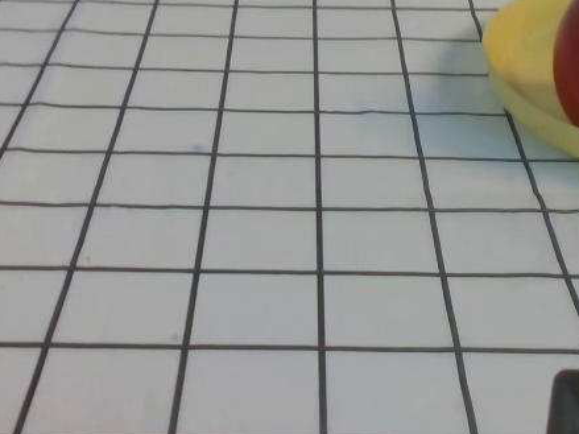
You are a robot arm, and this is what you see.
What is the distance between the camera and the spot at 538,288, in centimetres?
It's 30.7 centimetres away.
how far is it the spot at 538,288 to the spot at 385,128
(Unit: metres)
Approximately 0.124 metres.
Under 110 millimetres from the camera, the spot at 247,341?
no
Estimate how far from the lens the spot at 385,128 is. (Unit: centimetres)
That's 39.6 centimetres.
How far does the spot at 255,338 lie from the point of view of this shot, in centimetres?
I'd estimate 28.7 centimetres.
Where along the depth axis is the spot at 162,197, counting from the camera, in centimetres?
Depth: 35.2 centimetres.
